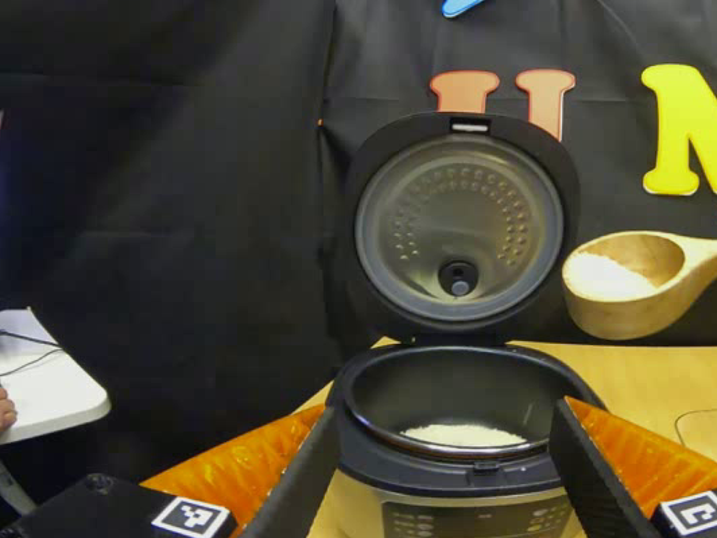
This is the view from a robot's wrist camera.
Q1. Of the surface at [151, 206] and the rice cooker at [453, 496], is the latter farther from the camera? True or false?
A1. false

Q2. Checking: how far is the surface at [274, 438] from my camera right now?
A2. 13.0 cm

Q3. depth from camera for the surface at [670, 398]
A3. 48.6 cm

Q4. In this image, which is closer: the surface at [534, 258] or the surface at [702, 53]?
A4. the surface at [534, 258]

Q5. Is the camera closer to the surface at [353, 445] than to the surface at [403, 157]? True or false?
A5. true

